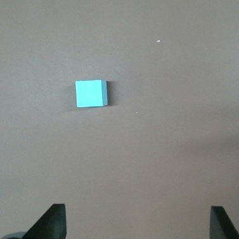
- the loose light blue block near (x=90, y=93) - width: 2.8 inches
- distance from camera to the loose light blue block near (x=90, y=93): 21.6 inches
